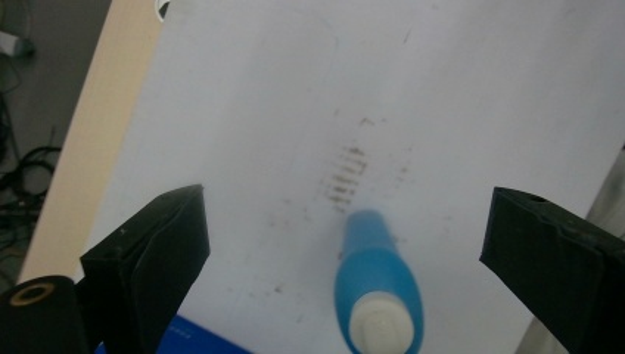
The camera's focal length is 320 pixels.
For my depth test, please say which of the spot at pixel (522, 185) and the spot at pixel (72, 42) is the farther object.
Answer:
spot at pixel (72, 42)
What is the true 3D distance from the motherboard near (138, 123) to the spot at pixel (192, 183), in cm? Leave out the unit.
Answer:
no motherboard in view
